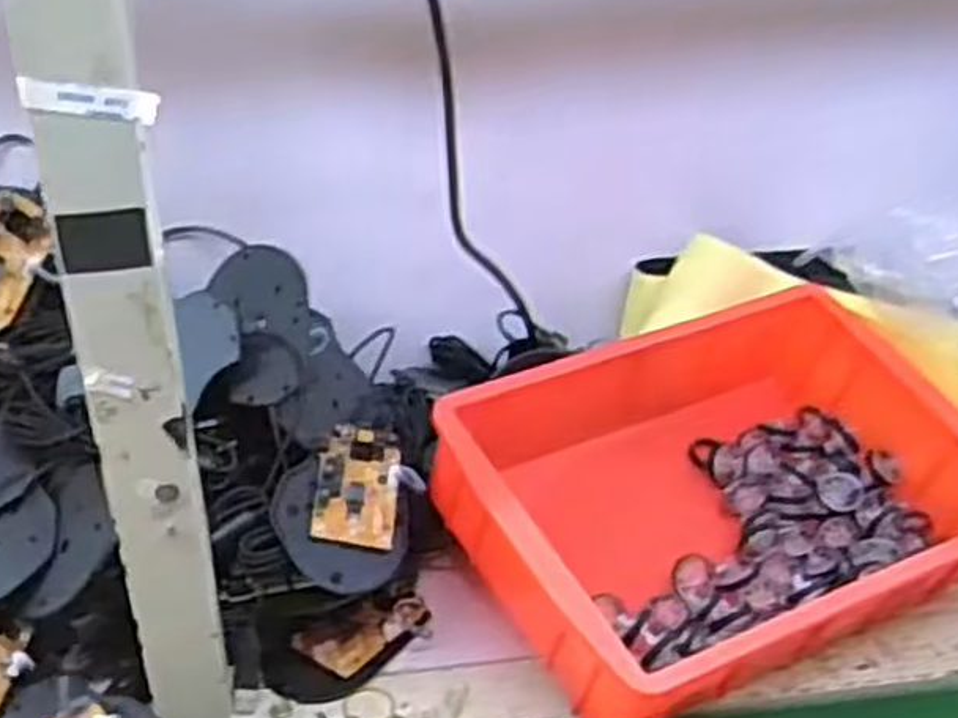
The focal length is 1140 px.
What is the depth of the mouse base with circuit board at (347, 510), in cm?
63.5
